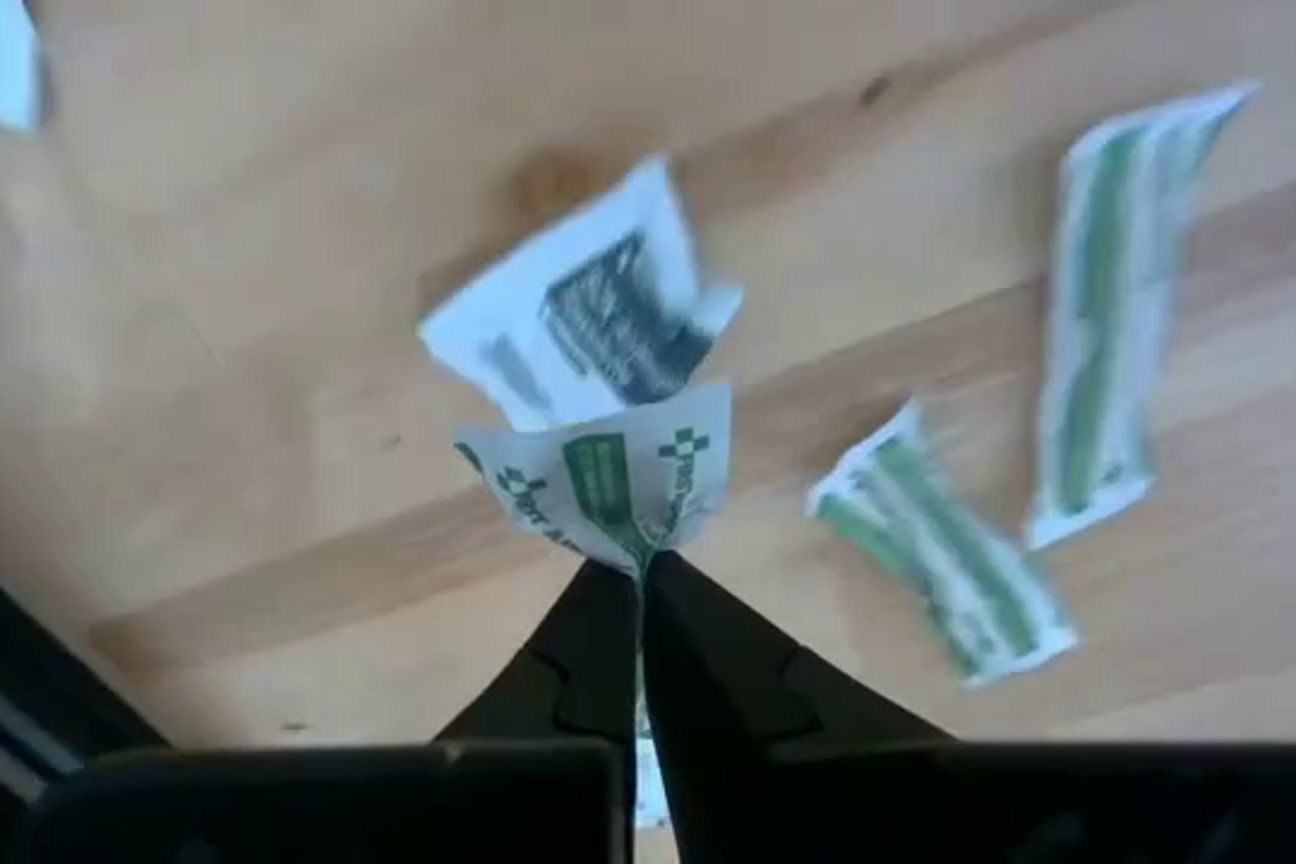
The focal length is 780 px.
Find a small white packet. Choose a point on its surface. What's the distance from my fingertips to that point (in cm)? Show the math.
Where the fingertips would meet: pixel (628, 576), depth ≈ 11.0 cm
Small white packet: pixel (579, 332), depth ≈ 13.8 cm
Forward = object depth − fingertip depth = 13.8 − 11.0 = 2.8 cm
Right of the fingertips ≈ -0.6 cm
Down from the fingertips ≈ -3.8 cm
Straight-line distance = √(forward² + right² + down²) = √(2.8² + (-0.6)² + (-3.8)²) = 4.8 cm
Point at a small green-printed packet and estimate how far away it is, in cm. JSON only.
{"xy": [882, 500], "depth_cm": 17.0}
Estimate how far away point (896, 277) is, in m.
0.143
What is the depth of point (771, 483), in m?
0.167
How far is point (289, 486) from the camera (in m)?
0.167
